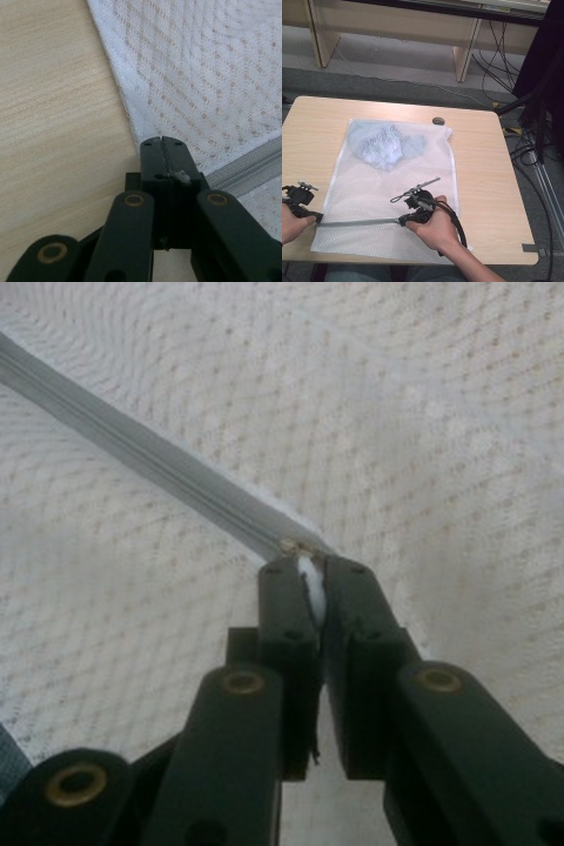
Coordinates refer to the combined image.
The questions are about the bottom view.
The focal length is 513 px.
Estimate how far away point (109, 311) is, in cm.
19.0
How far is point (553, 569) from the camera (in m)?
0.123
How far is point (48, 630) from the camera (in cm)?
16.7
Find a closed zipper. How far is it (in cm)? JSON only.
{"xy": [109, 428], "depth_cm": 18.2}
